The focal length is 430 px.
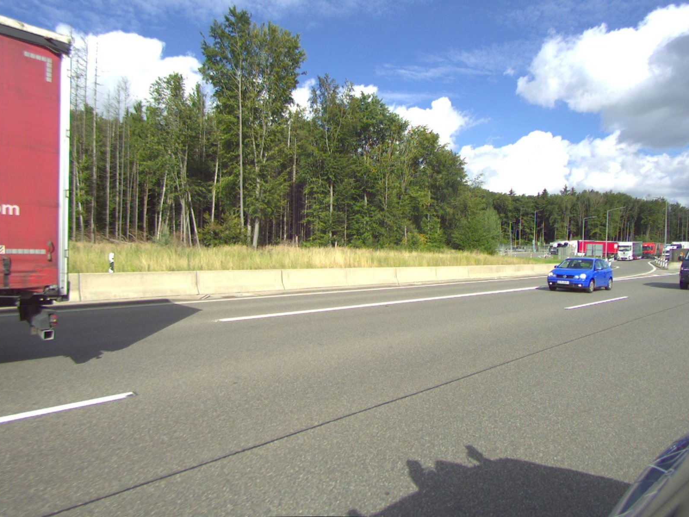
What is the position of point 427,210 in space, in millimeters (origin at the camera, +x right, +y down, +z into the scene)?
(13858, -7820, 72846)

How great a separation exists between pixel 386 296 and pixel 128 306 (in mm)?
8067

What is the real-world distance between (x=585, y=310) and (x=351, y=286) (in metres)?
8.90

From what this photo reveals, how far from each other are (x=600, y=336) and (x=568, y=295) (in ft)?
29.3

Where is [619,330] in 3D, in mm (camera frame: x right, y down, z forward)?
(5390, 1350, 8752)

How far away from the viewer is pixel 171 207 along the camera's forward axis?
2379 inches

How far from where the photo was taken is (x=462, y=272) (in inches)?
1014

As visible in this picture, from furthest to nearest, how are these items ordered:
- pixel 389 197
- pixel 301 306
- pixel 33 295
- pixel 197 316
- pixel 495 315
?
pixel 389 197 > pixel 301 306 > pixel 495 315 > pixel 197 316 > pixel 33 295

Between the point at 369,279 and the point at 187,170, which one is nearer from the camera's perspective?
the point at 369,279

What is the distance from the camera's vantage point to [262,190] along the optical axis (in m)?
49.6

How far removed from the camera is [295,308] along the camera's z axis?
449 inches

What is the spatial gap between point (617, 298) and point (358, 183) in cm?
5711

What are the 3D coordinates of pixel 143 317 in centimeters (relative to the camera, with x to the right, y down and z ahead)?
(-456, 129, 946)

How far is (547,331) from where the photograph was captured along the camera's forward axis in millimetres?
8439

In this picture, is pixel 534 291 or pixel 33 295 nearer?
pixel 33 295

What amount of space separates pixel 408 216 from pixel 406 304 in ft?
198

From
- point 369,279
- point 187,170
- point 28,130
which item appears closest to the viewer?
point 28,130

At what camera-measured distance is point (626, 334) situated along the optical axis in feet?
27.1

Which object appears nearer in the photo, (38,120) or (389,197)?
(38,120)

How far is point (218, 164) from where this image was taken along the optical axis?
68245mm

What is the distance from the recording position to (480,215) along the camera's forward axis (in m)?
74.0

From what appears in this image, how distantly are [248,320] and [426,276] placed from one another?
1522 cm

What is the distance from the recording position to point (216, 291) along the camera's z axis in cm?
1438
